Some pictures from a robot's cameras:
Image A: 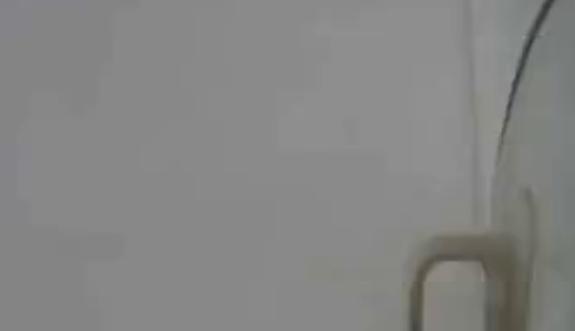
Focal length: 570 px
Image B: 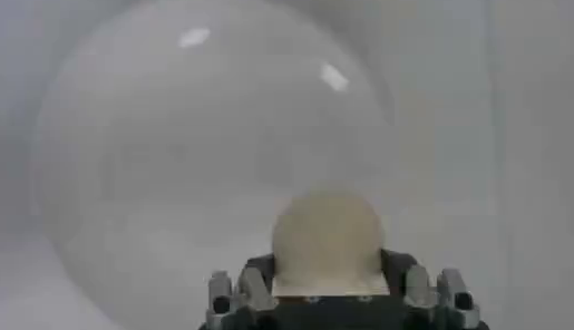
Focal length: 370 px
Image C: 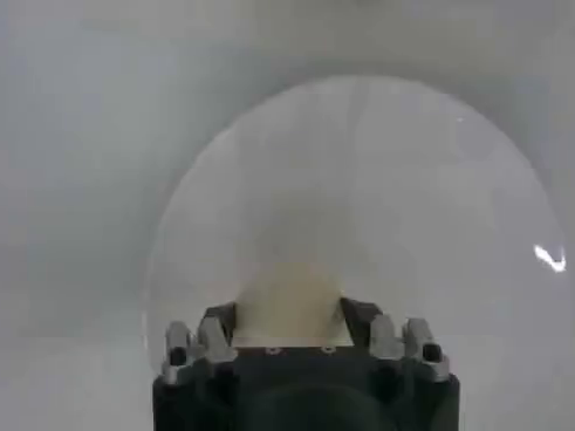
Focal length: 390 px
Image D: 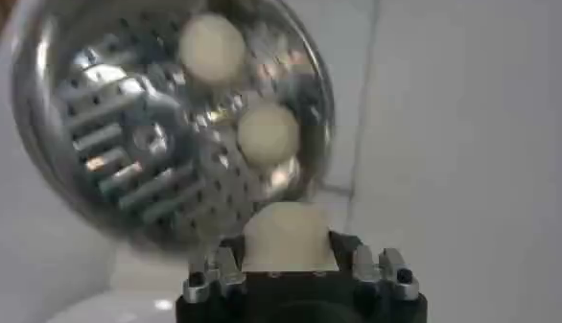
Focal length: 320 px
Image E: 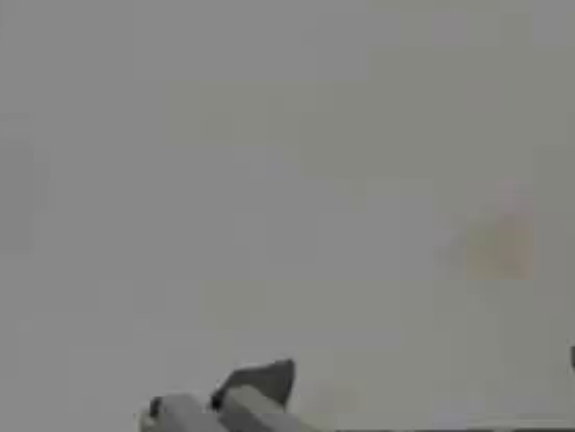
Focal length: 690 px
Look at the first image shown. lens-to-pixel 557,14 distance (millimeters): 381
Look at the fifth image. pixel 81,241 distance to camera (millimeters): 682
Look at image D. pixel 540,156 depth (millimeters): 632
